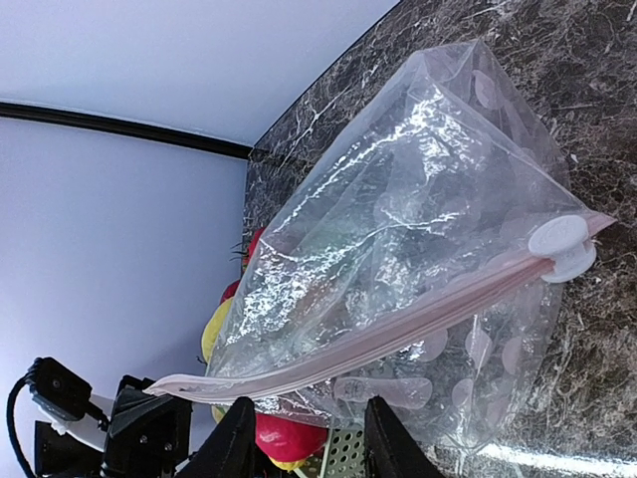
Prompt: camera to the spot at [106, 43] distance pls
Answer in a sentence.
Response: The spot at [106, 43] lies at roughly 0.499 meters from the camera.

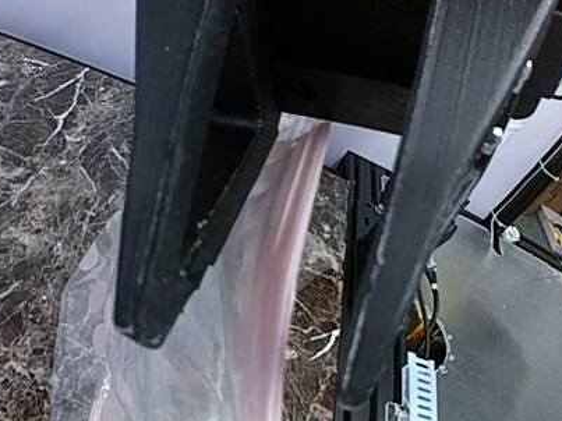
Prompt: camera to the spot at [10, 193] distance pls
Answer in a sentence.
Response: The spot at [10, 193] lies at roughly 0.426 meters from the camera.

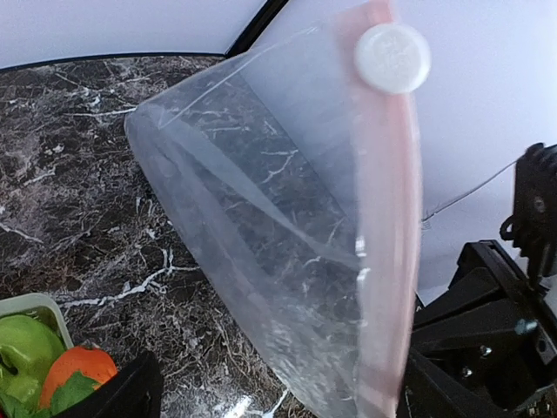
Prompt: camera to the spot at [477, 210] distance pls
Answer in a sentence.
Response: The spot at [477, 210] lies at roughly 0.517 meters from the camera.

